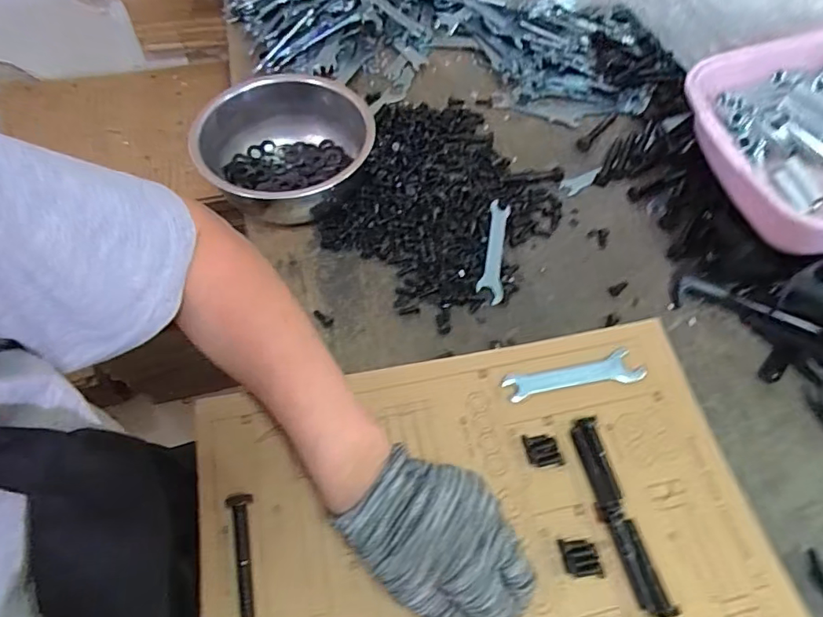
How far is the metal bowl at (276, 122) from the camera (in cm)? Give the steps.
Edge pixels: (188, 136), (375, 136)
Physical span parallel to the image plane: about 18.5 cm
Span in the image = 375 - 188 = 187 px
Focal length: about 510 px
Depth = focal length * physical span / span in the image = 510 * 18.5 / 187 = 50.5 cm
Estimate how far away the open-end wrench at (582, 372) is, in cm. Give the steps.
Edge pixels: (511, 389), (644, 367)
Physical span parallel to the image plane: about 10.6 cm
Span in the image = sqrt((644 - 511)^2 + (389 - 367)^2) = 135 px
Depth = focal length * physical span / span in the image = 510 * 10.6 / 135 = 40.0 cm
